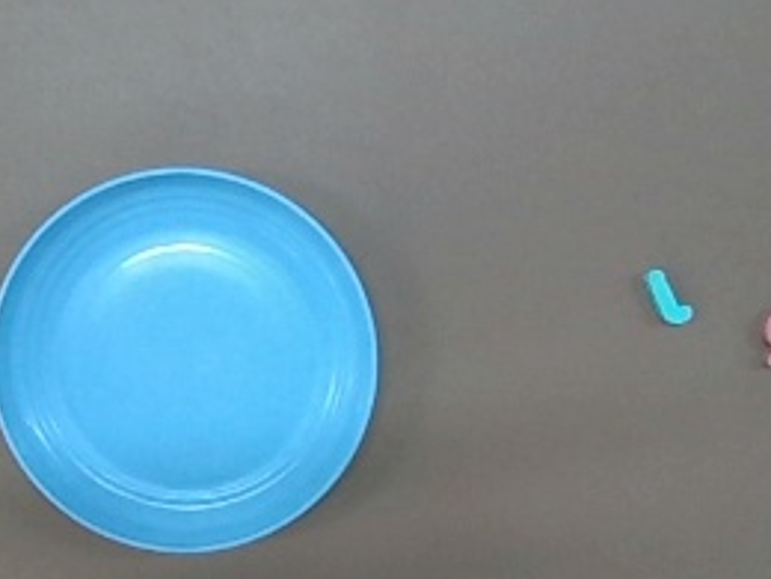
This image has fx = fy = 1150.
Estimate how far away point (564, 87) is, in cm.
59.2
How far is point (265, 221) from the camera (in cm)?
58.5
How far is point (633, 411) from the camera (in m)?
0.619
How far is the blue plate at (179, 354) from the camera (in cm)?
59.0
